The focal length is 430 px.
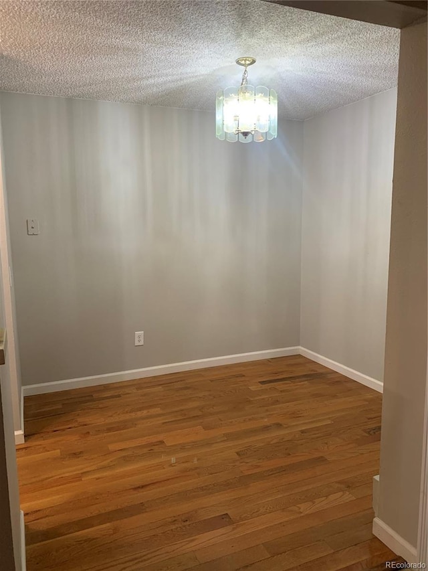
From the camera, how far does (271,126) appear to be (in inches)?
104

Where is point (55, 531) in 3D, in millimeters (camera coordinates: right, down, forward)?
(-679, 1052, 1858)

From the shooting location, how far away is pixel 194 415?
2.95 meters

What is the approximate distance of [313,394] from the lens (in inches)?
129

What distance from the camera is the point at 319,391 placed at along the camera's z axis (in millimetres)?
3328

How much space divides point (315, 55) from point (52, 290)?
2.38 metres

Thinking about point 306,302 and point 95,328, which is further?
point 306,302

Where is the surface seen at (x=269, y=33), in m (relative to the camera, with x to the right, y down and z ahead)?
(0.27, -1.20, 2.07)

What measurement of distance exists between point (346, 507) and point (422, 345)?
94cm

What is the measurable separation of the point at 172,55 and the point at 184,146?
1.24 meters

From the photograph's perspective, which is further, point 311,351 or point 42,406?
point 311,351

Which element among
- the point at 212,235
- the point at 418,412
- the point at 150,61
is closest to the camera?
the point at 418,412

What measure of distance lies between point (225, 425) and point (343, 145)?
7.81ft

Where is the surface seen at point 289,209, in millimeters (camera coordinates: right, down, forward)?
(706, -703, 4043)

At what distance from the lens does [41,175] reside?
3180 mm

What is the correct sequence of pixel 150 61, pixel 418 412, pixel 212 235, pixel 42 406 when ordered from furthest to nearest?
1. pixel 212 235
2. pixel 42 406
3. pixel 150 61
4. pixel 418 412

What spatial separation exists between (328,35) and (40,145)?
2108 millimetres

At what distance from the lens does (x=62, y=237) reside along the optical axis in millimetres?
3281

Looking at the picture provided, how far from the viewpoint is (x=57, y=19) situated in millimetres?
1892

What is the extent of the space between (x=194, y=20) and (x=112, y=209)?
68.7 inches

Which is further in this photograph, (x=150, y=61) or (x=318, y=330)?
(x=318, y=330)

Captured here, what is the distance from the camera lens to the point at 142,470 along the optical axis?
2299 millimetres

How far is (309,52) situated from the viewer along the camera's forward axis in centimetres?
231
